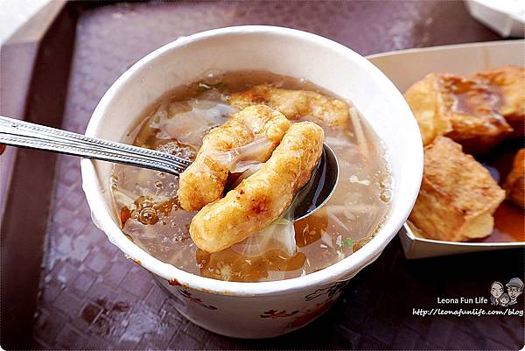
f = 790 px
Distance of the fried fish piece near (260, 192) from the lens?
~28.6 cm
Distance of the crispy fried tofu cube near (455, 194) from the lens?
~37.0 cm
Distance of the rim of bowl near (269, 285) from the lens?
~28.0 cm
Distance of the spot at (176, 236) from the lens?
~31.5 cm
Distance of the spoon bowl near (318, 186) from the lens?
~33.1 cm
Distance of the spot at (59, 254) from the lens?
~38.2 cm
